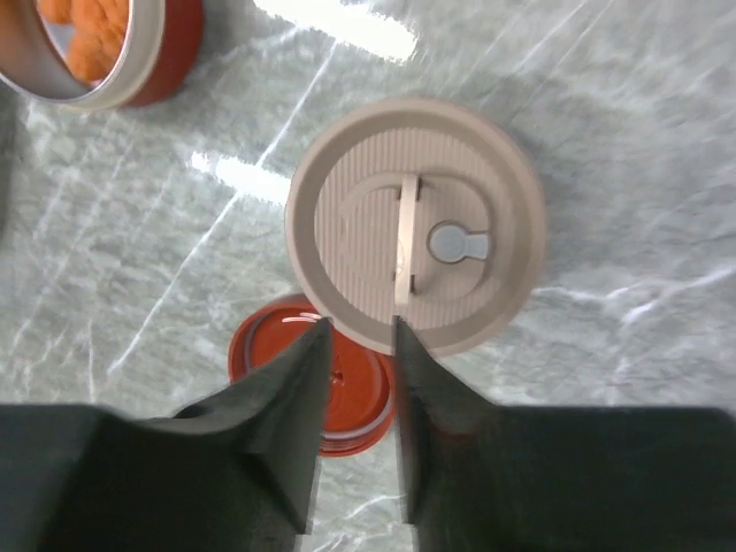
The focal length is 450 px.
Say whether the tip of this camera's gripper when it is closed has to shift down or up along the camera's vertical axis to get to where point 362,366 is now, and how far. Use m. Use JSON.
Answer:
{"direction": "down", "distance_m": 0.041}

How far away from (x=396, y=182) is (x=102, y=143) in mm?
220

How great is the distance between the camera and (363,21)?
230mm

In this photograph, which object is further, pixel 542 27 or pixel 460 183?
pixel 542 27

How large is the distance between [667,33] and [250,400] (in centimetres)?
23.3

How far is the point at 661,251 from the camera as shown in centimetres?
23.0

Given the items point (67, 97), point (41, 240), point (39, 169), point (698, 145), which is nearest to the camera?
point (698, 145)

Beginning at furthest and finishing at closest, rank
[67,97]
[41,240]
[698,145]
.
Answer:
[41,240], [67,97], [698,145]

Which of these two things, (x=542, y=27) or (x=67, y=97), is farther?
(x=67, y=97)

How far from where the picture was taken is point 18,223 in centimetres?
33.9

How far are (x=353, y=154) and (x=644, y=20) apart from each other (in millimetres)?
144

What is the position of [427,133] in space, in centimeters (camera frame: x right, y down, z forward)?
(2.1, -5.7, 18.6)

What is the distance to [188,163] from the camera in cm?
28.4

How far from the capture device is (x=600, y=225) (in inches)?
9.21

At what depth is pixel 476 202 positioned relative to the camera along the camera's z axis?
184mm

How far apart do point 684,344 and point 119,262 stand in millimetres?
367

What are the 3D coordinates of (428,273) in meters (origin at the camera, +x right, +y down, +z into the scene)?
(0.023, 0.000, 0.199)

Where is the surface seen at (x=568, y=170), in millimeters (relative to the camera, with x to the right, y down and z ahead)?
(98, -52, 229)

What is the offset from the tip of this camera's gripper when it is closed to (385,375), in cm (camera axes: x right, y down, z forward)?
(1.1, 4.7, 14.1)

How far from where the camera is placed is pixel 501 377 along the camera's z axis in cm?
27.8

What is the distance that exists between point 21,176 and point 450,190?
321mm

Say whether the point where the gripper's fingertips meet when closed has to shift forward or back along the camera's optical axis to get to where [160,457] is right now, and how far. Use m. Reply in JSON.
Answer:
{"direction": "back", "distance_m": 0.107}

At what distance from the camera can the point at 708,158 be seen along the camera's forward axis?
21.2 centimetres

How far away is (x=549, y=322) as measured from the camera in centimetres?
25.9

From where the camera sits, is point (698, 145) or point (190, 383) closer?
point (698, 145)

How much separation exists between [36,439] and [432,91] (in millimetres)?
233

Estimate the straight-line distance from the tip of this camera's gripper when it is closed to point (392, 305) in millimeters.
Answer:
65
